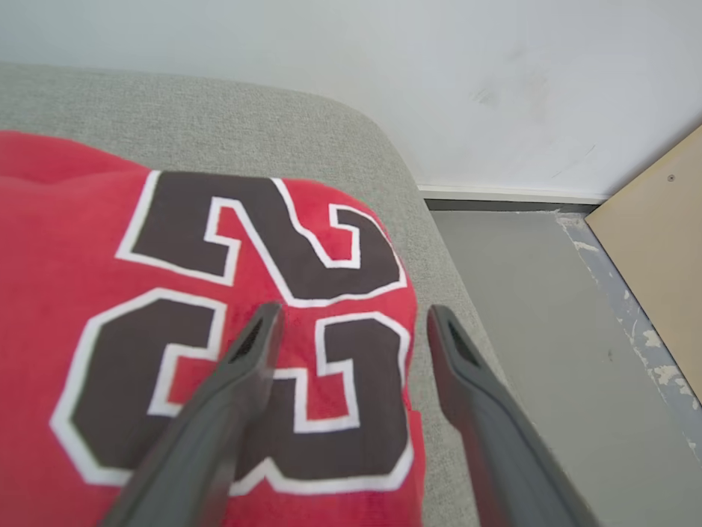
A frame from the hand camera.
Q: Find the real distance, not the image one, between the surface at x=432, y=114 and the surface at x=16, y=114.
A: About 51 centimetres
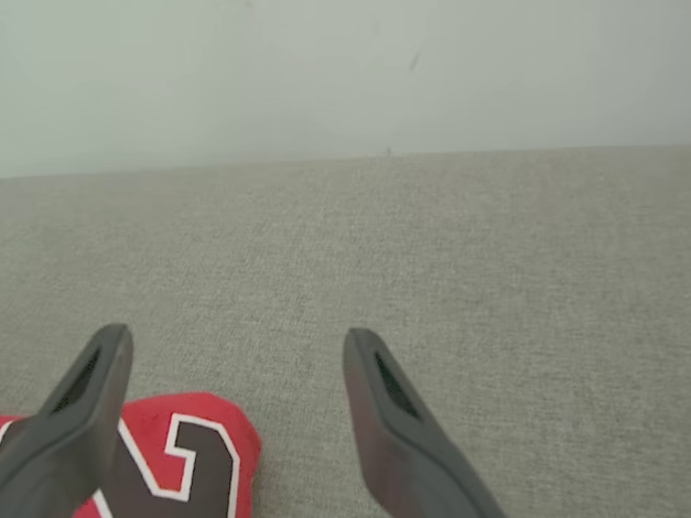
Q: Find the real distance, not the image one, between the surface at x=624, y=1 and the surface at x=562, y=96.
A: About 8 centimetres
